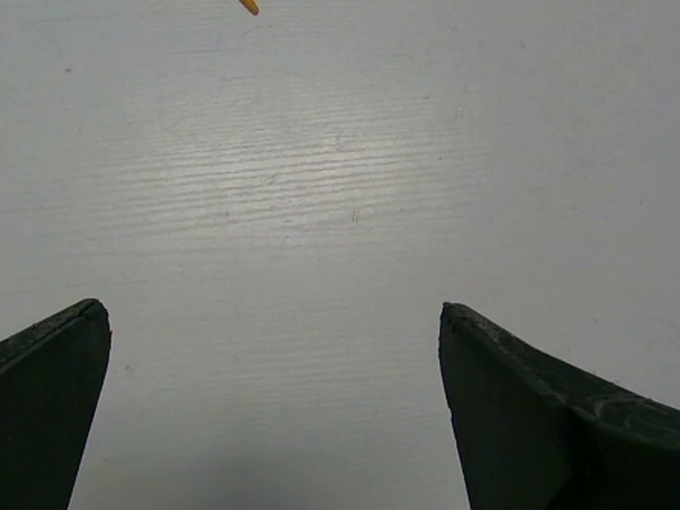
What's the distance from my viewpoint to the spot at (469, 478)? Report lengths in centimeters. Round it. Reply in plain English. That's 13cm.
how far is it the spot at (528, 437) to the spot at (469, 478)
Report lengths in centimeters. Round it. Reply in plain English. Around 4cm, point to point.
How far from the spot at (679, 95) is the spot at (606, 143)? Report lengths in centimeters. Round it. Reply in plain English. Best guess: 5cm.
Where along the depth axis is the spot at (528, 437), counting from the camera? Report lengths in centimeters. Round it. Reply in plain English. Its depth is about 9cm.
